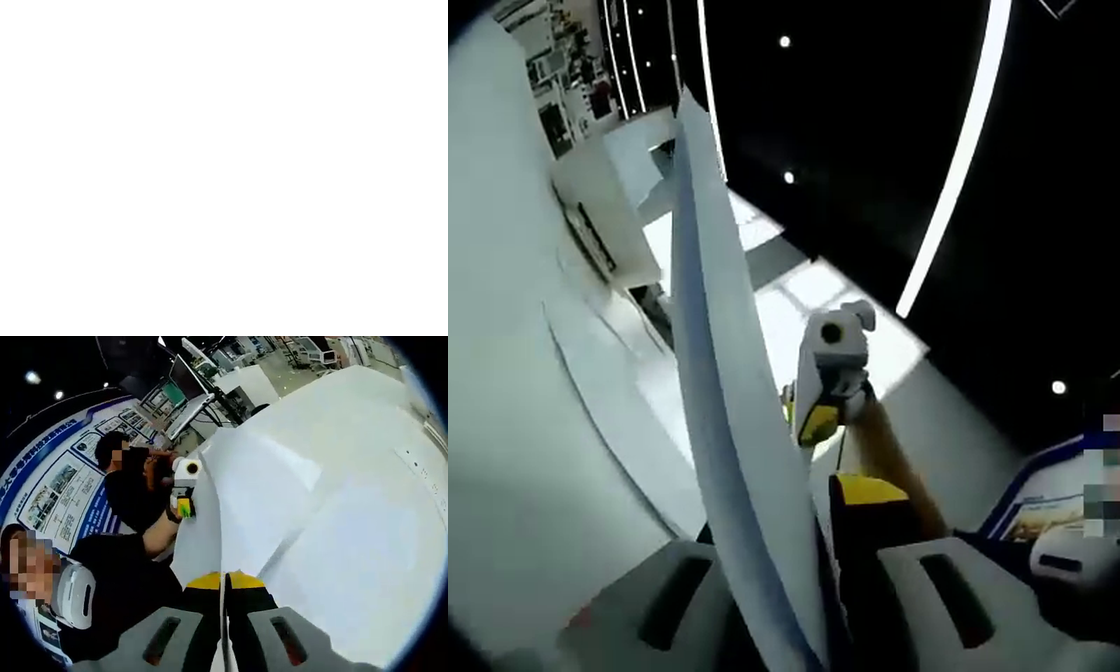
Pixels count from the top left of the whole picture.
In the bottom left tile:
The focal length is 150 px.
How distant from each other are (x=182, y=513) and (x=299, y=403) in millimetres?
479

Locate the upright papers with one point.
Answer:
[259, 490]

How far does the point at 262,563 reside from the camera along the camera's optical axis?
225 millimetres

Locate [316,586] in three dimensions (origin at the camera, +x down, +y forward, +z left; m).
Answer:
(0.114, 0.154, -0.128)

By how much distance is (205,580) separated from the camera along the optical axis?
0.095 metres

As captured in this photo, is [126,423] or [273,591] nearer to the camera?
[273,591]

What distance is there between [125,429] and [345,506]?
11.229ft

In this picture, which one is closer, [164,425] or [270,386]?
[270,386]

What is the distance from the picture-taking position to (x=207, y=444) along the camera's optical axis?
22.48 inches

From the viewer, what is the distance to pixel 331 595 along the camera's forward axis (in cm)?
13.2

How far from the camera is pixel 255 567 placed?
228mm

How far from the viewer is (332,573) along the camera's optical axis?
0.148m

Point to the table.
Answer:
[364,546]

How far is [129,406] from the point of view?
8.982 feet

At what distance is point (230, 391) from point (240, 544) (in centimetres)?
193.4

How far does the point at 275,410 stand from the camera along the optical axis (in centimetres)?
40.5

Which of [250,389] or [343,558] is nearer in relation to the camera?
[343,558]

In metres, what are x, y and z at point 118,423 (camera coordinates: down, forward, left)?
(-1.708, 2.109, 2.204)
